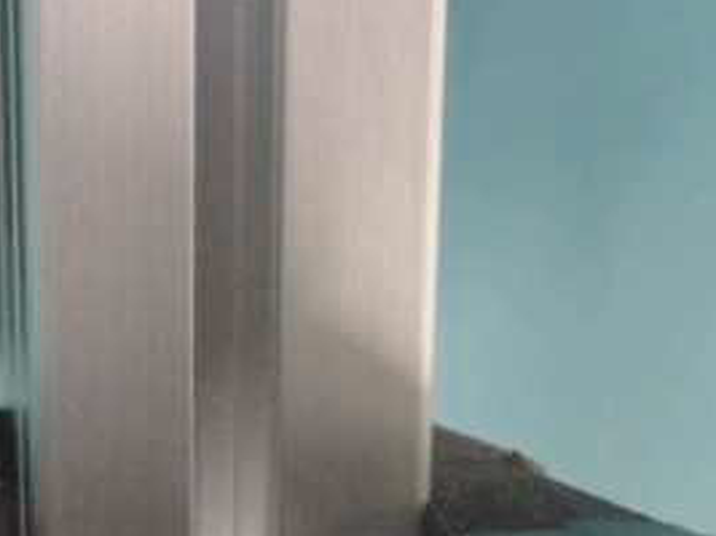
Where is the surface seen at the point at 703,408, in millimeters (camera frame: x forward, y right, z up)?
(205, 41, -17)

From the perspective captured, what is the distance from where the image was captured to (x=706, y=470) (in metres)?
0.206

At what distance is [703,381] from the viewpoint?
0.205 metres

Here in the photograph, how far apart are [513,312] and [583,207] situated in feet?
0.047

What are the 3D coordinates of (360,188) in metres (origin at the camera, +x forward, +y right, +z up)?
(0.125, 0.000, 0.006)

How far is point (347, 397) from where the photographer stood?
126mm

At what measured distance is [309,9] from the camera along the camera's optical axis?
12.2 cm

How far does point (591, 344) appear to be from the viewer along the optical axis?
0.201 meters

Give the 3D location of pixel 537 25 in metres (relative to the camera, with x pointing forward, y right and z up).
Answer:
(0.193, 0.020, 0.027)

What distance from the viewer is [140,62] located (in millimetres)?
122

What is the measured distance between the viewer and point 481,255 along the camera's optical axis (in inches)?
7.71

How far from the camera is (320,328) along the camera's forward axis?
0.125 meters

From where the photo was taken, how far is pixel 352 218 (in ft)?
0.410

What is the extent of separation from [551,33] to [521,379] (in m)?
0.039
